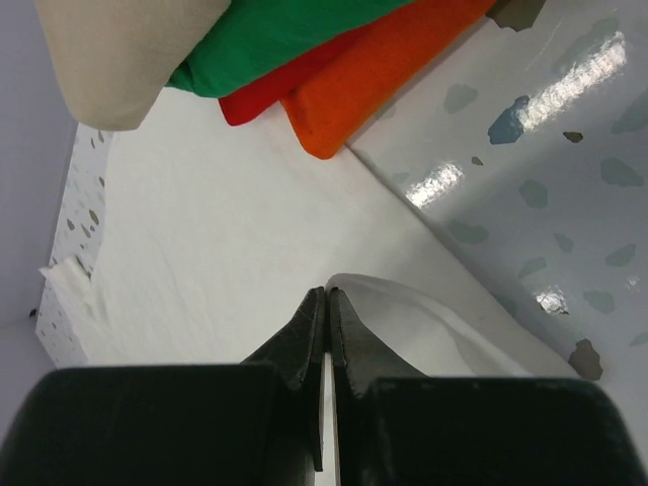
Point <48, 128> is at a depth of 15 inches.
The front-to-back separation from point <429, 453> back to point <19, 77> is 12 inches.
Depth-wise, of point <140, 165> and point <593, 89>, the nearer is point <593, 89>.
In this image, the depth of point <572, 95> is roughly 5 inches.
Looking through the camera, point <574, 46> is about 5 inches away.
